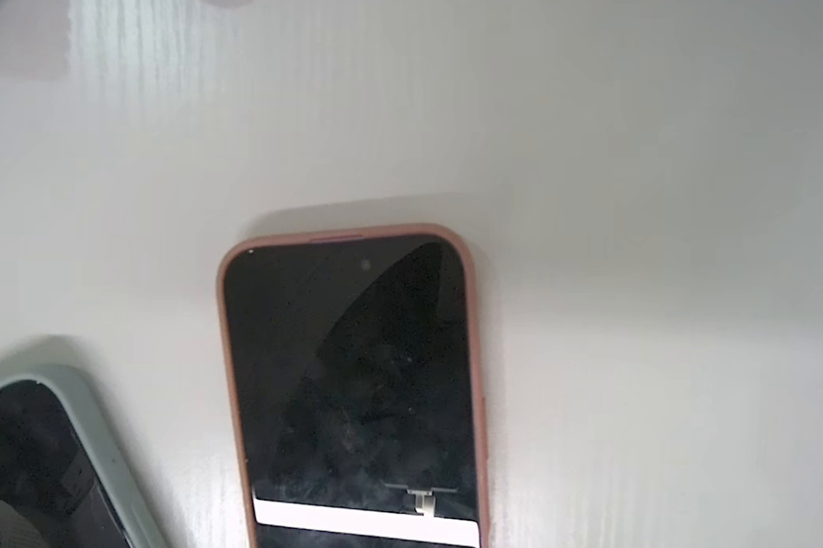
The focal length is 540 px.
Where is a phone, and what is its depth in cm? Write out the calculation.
Location: (351, 308)
Edges: (244, 493), (484, 473)
Size in pixels = sqrt((484 - 244)^2 + (493 - 473)^2) = 241 px
Real size: about 7.3 cm
Distance = focal length * real size / size in pixels = 540 * 7.3 / 241 = 16.4 cm
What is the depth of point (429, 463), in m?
0.16
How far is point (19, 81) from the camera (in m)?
0.16
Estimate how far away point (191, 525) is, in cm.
17.8
